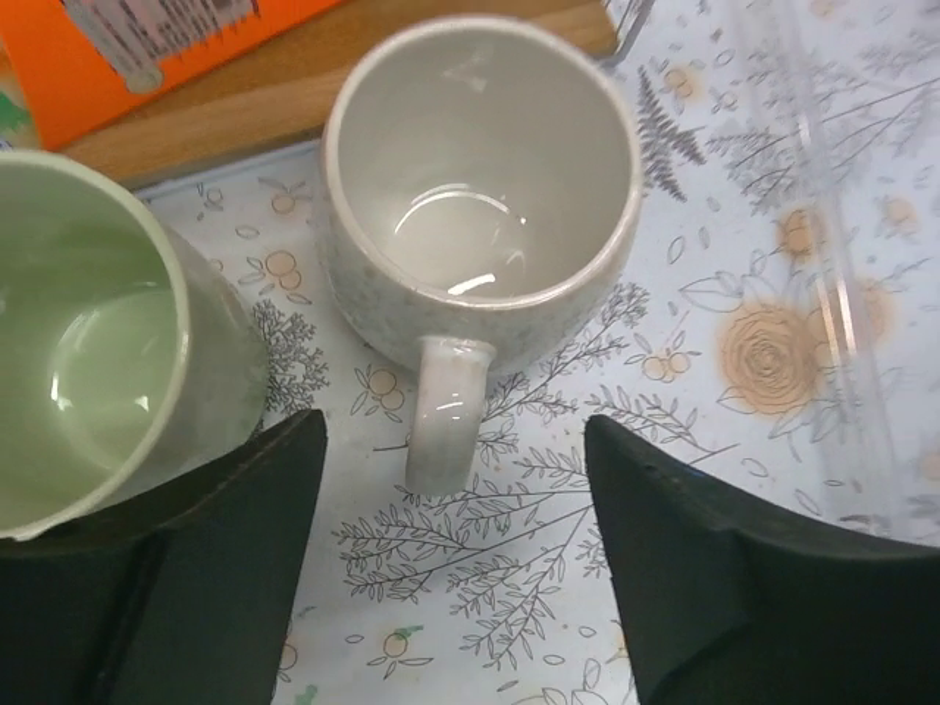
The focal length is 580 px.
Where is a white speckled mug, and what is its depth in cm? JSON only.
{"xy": [478, 176], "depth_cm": 19.7}
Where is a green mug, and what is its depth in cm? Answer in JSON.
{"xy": [81, 369], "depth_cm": 20.8}
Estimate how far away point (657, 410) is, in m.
0.221
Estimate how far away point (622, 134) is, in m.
0.143
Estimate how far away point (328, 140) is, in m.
0.136
